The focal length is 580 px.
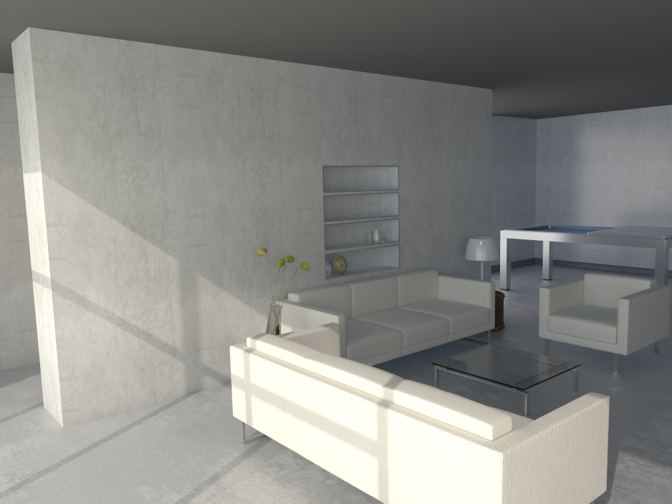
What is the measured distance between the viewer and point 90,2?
304cm

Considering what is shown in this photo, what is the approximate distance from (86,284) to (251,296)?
1.27 m

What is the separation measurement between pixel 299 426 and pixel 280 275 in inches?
78.0

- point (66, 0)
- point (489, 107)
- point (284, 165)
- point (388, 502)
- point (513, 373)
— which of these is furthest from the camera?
point (489, 107)

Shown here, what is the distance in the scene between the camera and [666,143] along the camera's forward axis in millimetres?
8416

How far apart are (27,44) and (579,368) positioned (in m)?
4.56

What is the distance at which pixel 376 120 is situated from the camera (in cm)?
534

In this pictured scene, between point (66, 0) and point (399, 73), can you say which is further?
point (399, 73)

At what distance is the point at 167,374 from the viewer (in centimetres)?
421

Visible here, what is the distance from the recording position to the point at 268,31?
3.72 meters

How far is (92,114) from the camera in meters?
3.75

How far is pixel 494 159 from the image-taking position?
364 inches

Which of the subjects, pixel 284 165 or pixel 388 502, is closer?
pixel 388 502

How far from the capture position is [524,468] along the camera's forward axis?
2.11 m

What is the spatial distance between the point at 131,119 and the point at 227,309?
5.08 feet

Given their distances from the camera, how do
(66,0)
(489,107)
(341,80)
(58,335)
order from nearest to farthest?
(66,0) → (58,335) → (341,80) → (489,107)

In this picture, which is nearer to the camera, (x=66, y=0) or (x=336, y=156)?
(x=66, y=0)

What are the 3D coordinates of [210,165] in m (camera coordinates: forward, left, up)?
(4.30, 0.93, 0.64)

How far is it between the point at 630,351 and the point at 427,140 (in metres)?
2.67

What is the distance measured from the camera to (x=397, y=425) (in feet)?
7.86

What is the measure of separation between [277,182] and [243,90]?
75 centimetres

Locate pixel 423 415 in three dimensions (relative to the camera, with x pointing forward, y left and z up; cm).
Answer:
(237, -36, -66)

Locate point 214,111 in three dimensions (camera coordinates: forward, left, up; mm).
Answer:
(4291, 898, 1033)
